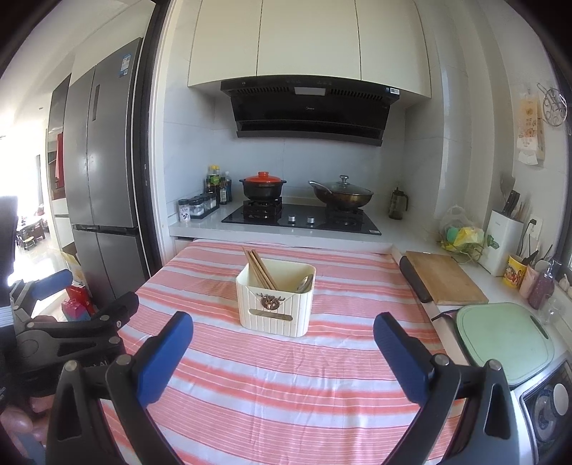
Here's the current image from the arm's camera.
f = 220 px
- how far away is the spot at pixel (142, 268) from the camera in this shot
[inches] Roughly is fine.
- 40 in.
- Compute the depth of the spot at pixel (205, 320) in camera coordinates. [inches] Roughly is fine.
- 20 in.
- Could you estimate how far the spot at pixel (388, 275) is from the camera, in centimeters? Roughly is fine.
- 71 cm.
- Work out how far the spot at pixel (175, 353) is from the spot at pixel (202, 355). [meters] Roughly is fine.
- 0.37 m.
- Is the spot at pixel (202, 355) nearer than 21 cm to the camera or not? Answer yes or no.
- No.
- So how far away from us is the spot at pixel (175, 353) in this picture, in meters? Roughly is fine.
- 0.09 m.
